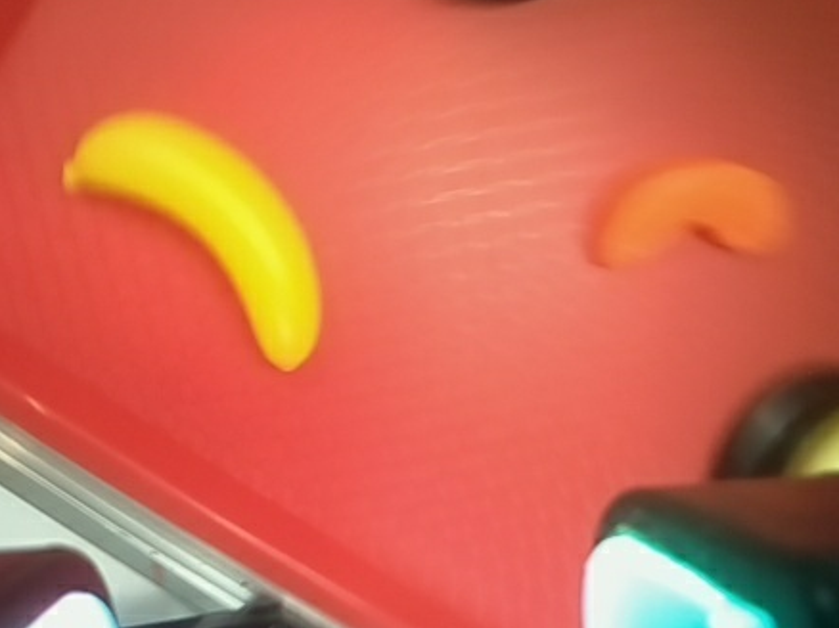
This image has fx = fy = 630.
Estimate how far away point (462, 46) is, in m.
0.189
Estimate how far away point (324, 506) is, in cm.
20.6
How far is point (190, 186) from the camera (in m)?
0.175
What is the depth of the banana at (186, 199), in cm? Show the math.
Real size ≈ 8.3 cm
Edge pixels: (98, 124), (320, 313)
Apparent size = √((320 - 98)² + (313 - 124)²) = 292 px
Distance from the camera = focal length · real size / apparent size = 630 · 8.3 / 292 = 17.9 cm
